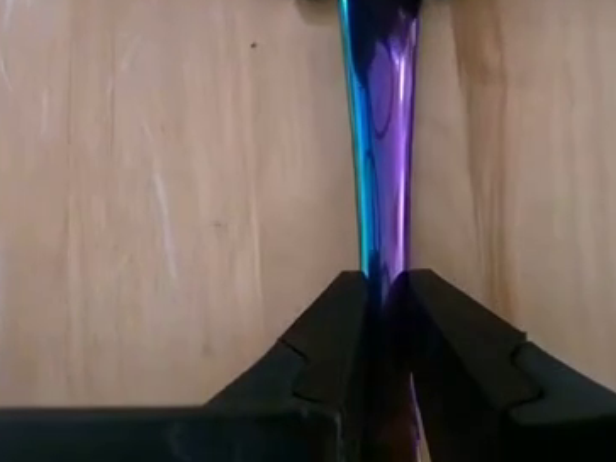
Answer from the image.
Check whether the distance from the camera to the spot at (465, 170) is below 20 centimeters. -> yep
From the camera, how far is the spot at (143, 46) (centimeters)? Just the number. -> 13.0
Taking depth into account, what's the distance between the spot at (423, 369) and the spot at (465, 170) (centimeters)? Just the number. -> 4.2
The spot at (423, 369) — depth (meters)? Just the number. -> 0.093
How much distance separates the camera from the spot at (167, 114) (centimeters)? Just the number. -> 12.6
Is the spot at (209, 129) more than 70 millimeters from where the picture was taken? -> yep
